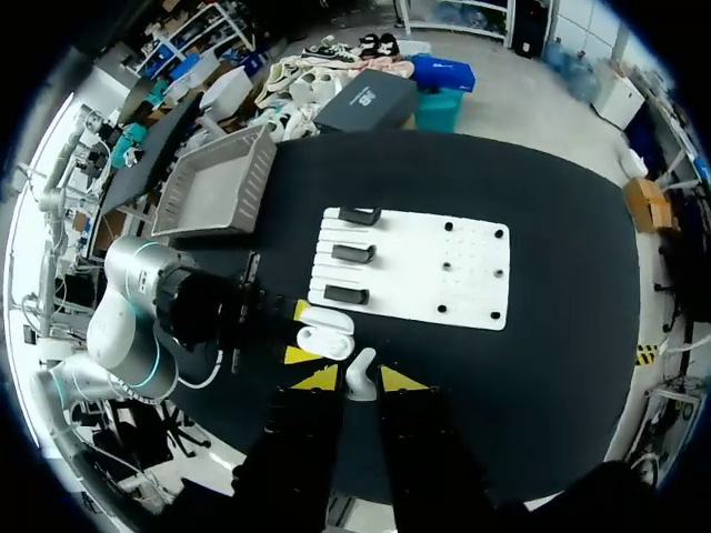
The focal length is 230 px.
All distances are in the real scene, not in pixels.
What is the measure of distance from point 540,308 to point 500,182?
21.8 cm

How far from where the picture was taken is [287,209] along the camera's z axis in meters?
0.41

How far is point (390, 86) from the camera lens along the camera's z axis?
22.30 inches

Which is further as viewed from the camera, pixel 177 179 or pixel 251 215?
pixel 177 179

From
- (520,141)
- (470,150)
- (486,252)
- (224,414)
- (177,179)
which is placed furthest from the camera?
(520,141)

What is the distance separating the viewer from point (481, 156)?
1.114 ft

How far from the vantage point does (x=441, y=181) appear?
34.9 cm

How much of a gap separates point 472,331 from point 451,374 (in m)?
0.07

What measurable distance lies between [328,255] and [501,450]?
1.438 feet

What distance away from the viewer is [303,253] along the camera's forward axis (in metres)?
0.38

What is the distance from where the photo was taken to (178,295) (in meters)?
0.15

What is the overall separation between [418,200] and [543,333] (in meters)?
0.29

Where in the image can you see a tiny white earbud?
(361,370)

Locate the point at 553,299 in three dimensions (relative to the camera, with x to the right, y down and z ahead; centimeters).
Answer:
(30.5, 3.2, 27.6)

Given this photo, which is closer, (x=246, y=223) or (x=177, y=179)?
(x=246, y=223)

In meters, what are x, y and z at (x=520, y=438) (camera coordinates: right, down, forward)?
(0.263, 0.262, 0.250)

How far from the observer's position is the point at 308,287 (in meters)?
0.37

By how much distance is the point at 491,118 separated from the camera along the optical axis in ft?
3.75
